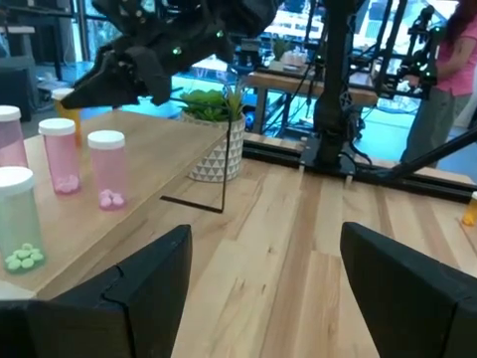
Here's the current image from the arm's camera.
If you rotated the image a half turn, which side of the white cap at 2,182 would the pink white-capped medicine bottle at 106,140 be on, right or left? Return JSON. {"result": "left"}
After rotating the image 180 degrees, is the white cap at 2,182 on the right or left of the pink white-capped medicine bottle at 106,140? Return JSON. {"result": "right"}
